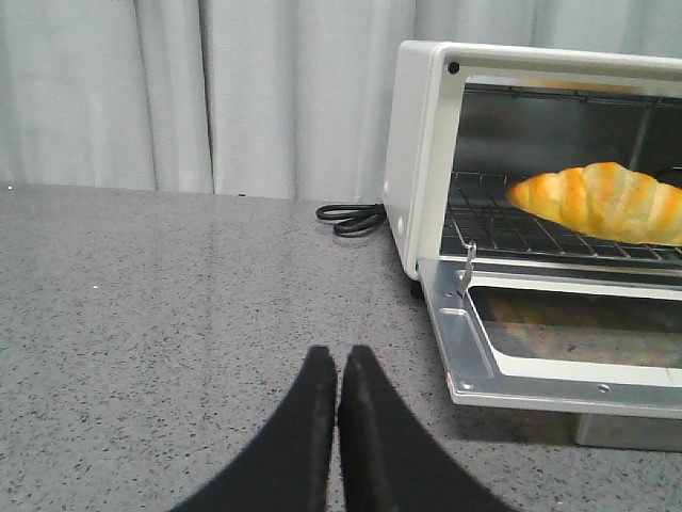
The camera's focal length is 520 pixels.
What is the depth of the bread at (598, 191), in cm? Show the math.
Actual size ≈ 5.5 cm
Edge pixels: (590, 235), (604, 162)
Size in the image = √((604 - 590)² + (235 - 162)²) = 74 px
Depth = focal length × actual size / size in the image = 520 × 5.5 / 74 = 38.6 cm
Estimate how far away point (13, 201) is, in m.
0.61
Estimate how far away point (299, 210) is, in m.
0.65
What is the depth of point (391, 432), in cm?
7.8
